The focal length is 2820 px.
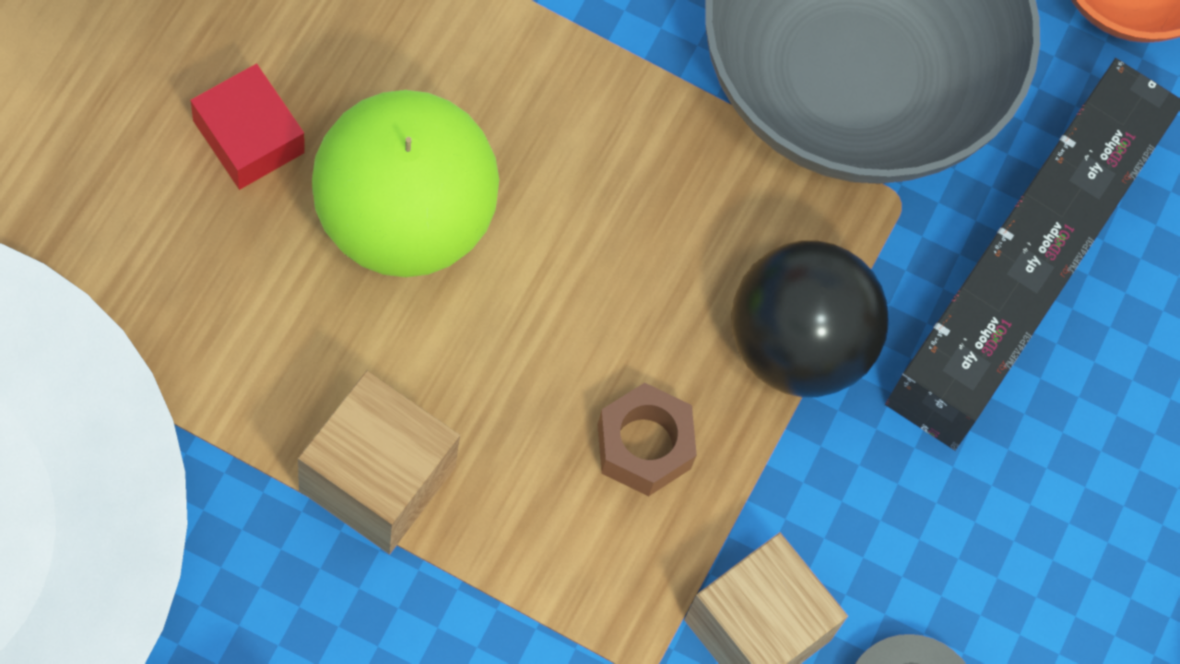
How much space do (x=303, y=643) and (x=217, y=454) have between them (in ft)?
0.29

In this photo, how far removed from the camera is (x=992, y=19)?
1258 mm

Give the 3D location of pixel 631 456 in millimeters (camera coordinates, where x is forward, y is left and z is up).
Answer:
(1181, -18, -52)

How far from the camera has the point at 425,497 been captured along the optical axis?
1.17 metres

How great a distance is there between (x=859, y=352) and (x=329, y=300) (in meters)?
0.23

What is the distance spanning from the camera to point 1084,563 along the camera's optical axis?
47.47 inches

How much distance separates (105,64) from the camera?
124.3cm

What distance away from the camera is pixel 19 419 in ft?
3.88

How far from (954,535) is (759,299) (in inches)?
5.36

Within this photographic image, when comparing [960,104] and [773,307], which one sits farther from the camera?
[960,104]

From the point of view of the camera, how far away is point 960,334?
1.19 m

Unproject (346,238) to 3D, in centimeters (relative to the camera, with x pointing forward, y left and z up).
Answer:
(117.6, 10.2, 3.9)

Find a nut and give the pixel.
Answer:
(657, 412)

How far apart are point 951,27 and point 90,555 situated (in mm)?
449

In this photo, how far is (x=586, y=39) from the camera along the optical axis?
1.27 meters

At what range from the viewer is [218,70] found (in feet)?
4.09

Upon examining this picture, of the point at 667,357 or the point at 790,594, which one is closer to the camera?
the point at 790,594

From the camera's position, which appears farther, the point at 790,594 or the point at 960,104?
the point at 960,104
